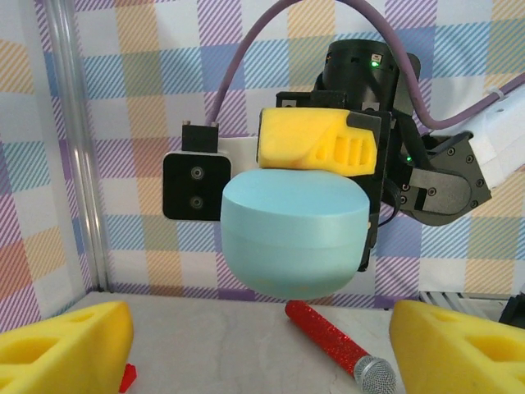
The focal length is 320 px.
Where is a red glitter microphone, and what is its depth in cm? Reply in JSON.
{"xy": [372, 373], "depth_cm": 40.7}
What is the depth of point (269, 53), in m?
0.627
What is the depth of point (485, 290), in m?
0.650
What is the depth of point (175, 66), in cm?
66.3
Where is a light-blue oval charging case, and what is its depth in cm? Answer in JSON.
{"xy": [294, 225], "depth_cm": 7.1}
